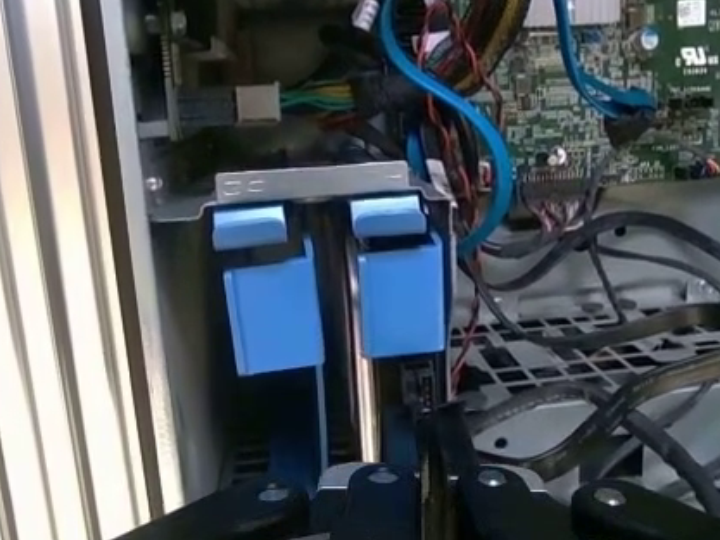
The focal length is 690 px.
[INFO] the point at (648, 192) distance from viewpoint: 32 cm
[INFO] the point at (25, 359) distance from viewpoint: 31 cm
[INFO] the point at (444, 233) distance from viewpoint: 17 cm
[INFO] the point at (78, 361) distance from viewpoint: 31 cm
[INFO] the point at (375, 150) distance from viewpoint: 26 cm
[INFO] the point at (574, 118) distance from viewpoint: 30 cm
